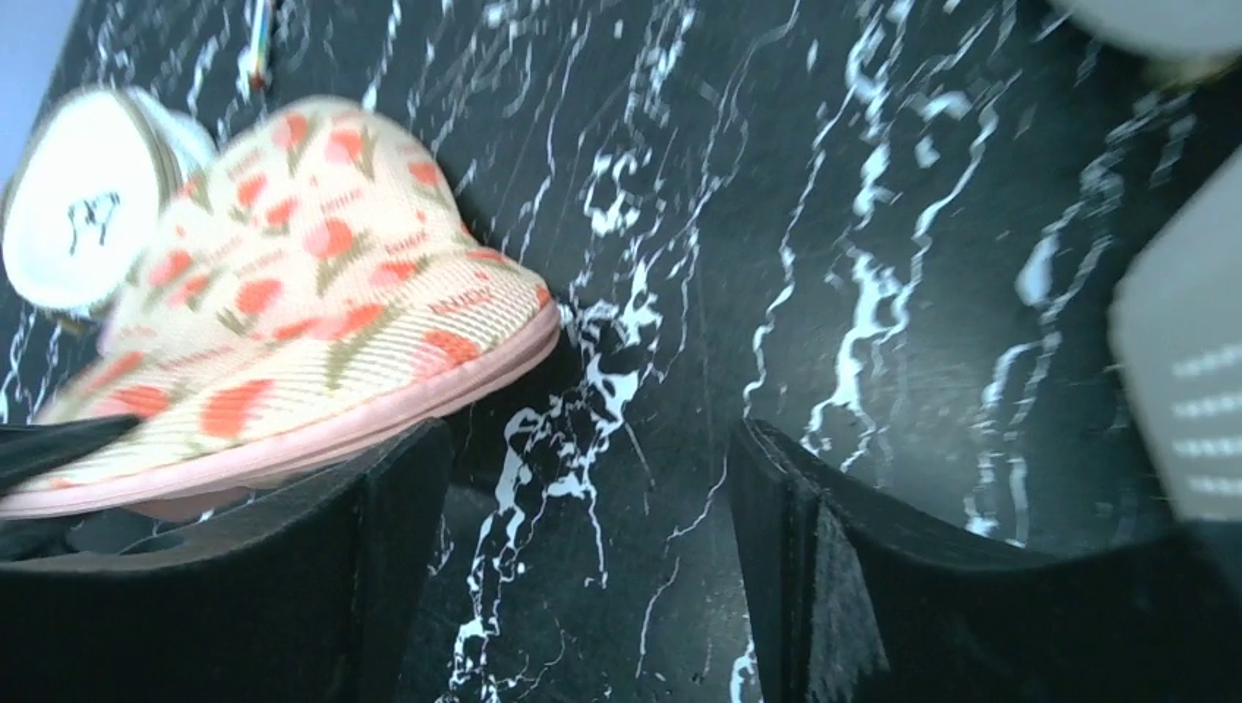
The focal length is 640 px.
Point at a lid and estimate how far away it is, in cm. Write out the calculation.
Pixel: (88, 189)
Opposite edges: (37, 306), (131, 100)
Size in the image = √((131 − 37)² + (306 − 100)²) = 226 px
Physical size ≈ 15.6 cm
Distance = focal length × physical size ÷ size in the image = 640 × 15.6 ÷ 226 = 44.2 cm
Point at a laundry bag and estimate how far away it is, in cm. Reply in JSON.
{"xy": [381, 347], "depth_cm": 21.0}
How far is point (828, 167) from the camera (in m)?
0.270
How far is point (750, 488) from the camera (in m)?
0.125
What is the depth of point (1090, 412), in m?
0.220
